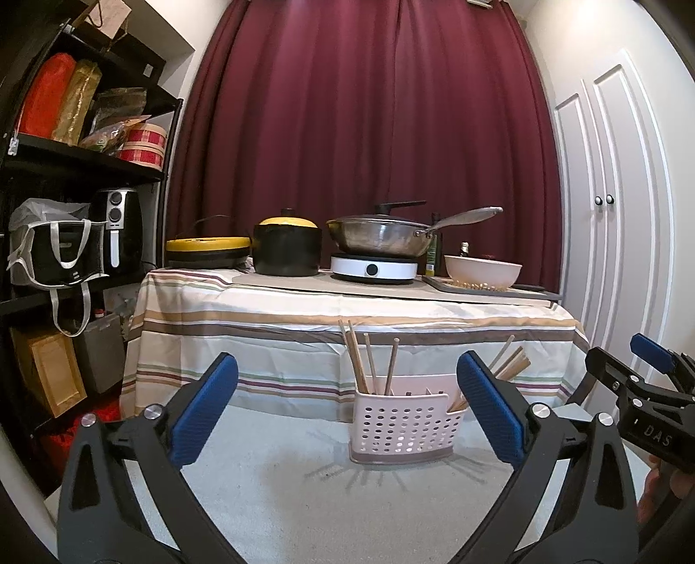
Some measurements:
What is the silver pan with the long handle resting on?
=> The silver pan is resting on a white portable cooker with a dark knob.
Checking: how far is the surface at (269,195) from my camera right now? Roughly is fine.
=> around 1055 mm
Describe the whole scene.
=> The scene is an indoor room with a pale table in front and a surface draped in striped cloth behind it, where pots, a pan and a bowl are set out. A dark red curtain hangs at the back, with crowded black shelves on the left and white cupboard doors on the right. Gripper fingers with blue pads reach in from the bottom, and part of another similar device shows at the right edge.
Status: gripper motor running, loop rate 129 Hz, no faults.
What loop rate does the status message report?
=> The reported loop rate is 129 Hz.
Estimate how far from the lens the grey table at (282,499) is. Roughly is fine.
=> around 276 mm
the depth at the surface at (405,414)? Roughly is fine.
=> around 356 mm
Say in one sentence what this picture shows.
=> A gripper's view of a pale table holding a perforated basket of wooden sticks, with cookware on a cloth-covered surface behind it.
